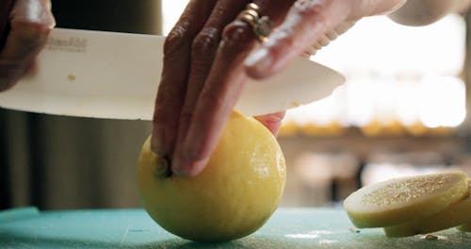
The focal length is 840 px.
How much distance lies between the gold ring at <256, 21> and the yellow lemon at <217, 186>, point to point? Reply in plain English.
That's roughly 78 mm.
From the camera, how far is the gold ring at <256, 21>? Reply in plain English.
The depth is 370 mm.
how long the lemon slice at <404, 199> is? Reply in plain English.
Around 62 mm long.
